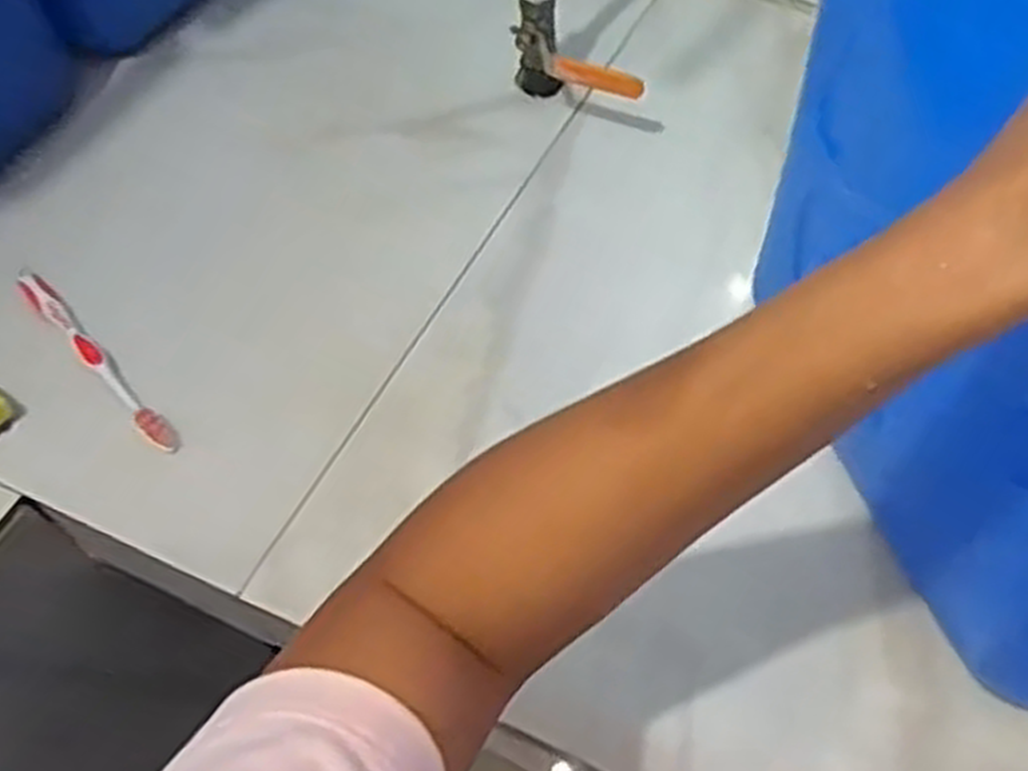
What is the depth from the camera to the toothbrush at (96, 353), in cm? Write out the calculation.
Edge pixels: (20, 273), (176, 451)
True span parallel to the image plane ≈ 14.2 cm
Span in pixels = √((176 - 20)² + (451 - 273)²) = 237 px
Focal length ≈ 1020 px
Distance = focal length · true span / span in pixels = 1020 · 14.2 / 237 = 61.1 cm
